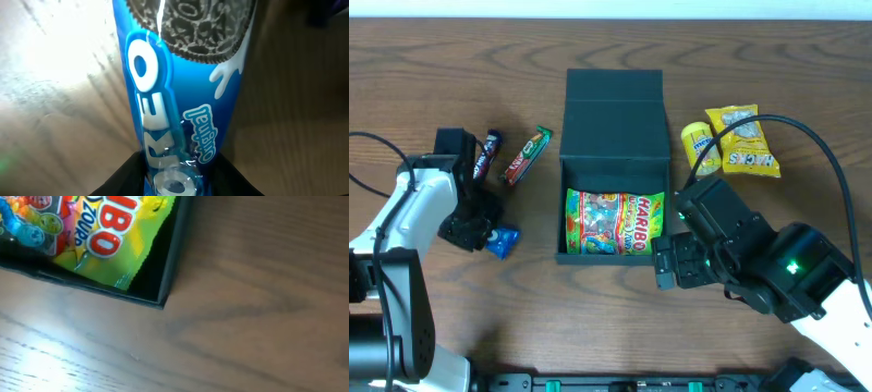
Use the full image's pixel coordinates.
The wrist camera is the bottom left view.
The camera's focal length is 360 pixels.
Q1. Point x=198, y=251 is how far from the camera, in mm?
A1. 287 millimetres.

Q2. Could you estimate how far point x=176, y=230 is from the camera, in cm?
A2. The depth is 21.0 centimetres.

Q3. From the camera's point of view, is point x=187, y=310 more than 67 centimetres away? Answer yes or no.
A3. No.

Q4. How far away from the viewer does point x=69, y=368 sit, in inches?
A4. Somewhere near 11.6 inches.

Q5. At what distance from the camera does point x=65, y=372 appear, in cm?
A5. About 29.6 centimetres.

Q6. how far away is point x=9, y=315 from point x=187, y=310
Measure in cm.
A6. Around 15.2 centimetres.

